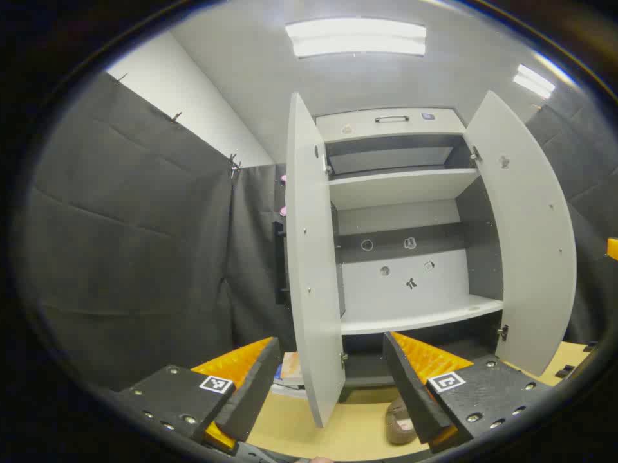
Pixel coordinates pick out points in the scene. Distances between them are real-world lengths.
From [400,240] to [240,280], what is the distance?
3.281ft

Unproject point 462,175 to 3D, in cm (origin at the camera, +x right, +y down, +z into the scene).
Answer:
(46.3, -20.0, 47.8)

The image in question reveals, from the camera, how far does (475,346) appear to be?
1.435 feet

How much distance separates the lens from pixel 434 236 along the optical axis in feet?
2.192

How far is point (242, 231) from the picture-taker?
1.319 metres

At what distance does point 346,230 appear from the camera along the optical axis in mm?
815

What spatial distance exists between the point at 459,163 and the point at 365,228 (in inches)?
19.11

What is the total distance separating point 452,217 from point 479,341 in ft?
1.902

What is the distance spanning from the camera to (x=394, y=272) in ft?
2.286

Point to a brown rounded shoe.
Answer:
[400,421]

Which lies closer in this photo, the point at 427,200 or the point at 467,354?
the point at 467,354

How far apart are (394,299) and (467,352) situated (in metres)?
0.382

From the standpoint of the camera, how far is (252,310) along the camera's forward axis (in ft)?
3.885

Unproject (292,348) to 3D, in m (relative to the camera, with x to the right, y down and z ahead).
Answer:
(-0.117, 0.806, 1.059)

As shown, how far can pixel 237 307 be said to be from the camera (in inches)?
47.68

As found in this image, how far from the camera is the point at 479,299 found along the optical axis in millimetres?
509
